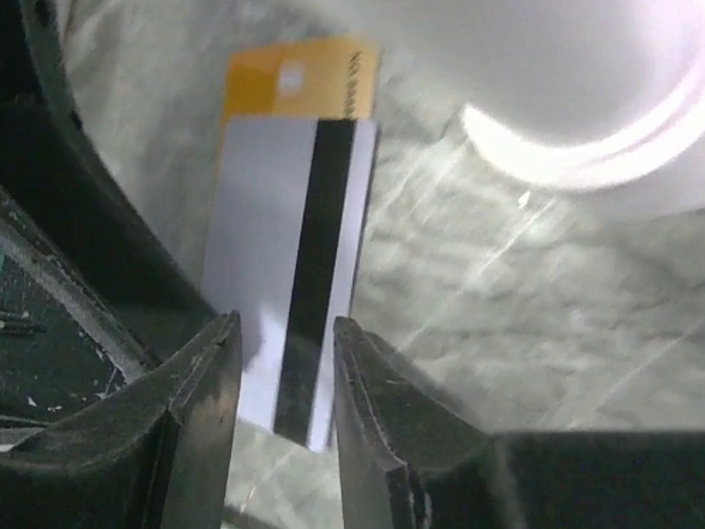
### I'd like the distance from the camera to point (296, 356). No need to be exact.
About 16 cm

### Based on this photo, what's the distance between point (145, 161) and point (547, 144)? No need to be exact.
About 16 cm

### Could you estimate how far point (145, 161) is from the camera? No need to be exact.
About 21 cm

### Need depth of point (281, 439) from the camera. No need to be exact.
About 17 cm

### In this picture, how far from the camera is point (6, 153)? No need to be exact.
About 15 cm

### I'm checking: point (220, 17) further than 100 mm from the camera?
Yes

